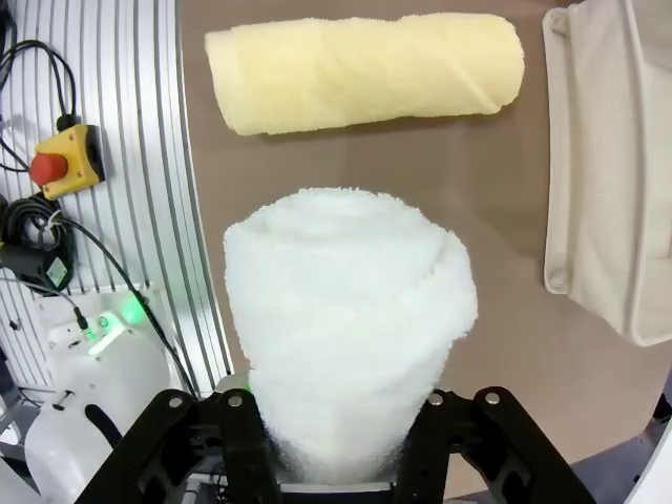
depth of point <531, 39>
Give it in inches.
It's about 10.7 inches away.
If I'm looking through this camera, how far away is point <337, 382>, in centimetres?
Approximately 8.5 centimetres.
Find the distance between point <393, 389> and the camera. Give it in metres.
Roughly 0.087 metres from the viewpoint.
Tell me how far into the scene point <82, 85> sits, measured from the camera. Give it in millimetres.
391 millimetres, roughly.
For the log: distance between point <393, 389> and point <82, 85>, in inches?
I get 21.1 inches.
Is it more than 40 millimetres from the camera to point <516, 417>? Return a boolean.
true
